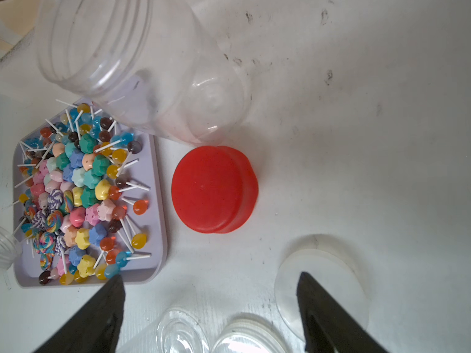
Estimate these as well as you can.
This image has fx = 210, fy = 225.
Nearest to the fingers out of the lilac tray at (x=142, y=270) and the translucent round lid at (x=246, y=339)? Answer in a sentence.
The translucent round lid is closer.
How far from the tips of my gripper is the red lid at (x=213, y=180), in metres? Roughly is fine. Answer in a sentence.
Distance is 0.08 meters.
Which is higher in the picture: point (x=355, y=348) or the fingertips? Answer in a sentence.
The fingertips are higher in the picture.
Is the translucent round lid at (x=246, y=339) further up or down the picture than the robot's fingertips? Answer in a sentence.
The translucent round lid at (x=246, y=339) is further down in the picture.
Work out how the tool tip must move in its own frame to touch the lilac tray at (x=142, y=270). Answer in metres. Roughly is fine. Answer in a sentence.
You'd move 0.07 meters to the left, 0.10 meters down and 0.09 meters forward.
